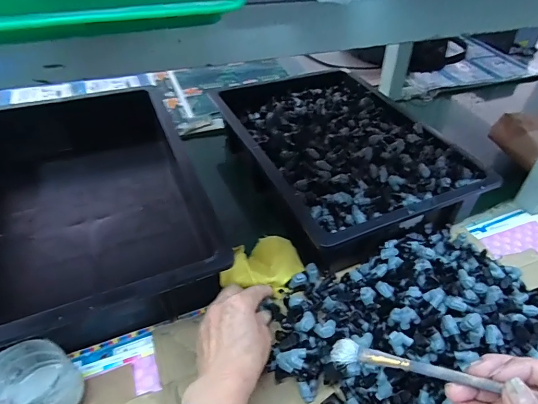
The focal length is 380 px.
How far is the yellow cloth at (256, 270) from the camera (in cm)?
48.5
